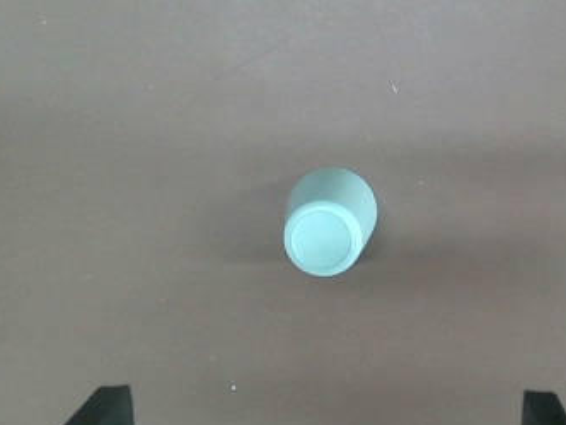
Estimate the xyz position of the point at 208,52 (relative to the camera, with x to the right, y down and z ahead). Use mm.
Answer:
(-58, -130, 537)

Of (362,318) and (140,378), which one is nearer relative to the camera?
(362,318)

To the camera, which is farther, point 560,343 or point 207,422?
point 207,422

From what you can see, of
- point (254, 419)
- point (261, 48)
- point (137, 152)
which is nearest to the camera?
point (261, 48)

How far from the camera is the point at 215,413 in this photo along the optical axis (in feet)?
2.025

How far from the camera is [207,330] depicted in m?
0.598

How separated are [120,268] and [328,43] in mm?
263

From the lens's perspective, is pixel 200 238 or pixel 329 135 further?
pixel 200 238

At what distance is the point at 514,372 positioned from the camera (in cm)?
56.4

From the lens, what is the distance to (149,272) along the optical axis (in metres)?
0.593

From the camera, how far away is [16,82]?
0.569 m

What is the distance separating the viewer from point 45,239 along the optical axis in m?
0.600

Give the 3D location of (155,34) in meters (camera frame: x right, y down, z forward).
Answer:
(-0.101, -0.143, 0.540)

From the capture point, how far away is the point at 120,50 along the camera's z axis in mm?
548

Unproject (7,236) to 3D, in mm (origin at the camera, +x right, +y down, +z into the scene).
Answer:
(-233, 19, 604)

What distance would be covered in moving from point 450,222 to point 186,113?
0.774 feet

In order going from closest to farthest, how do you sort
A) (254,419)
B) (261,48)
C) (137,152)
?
(261,48) < (137,152) < (254,419)

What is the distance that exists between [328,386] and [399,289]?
110 millimetres

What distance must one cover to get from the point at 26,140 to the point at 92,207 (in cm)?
7.7

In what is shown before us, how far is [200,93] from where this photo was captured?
54.6cm

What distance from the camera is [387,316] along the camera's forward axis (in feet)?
1.868

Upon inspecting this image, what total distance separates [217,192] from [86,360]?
0.198 meters

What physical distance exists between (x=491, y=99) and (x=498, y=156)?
47mm
